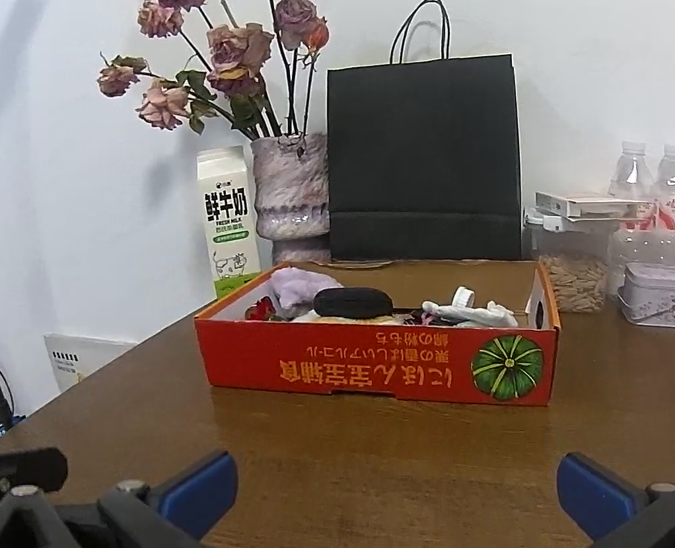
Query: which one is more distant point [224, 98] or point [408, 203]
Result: Point [224, 98].
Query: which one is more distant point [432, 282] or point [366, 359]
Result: Point [432, 282].
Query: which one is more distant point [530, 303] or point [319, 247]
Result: Point [319, 247].
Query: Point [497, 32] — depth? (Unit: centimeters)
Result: 61.8 cm.
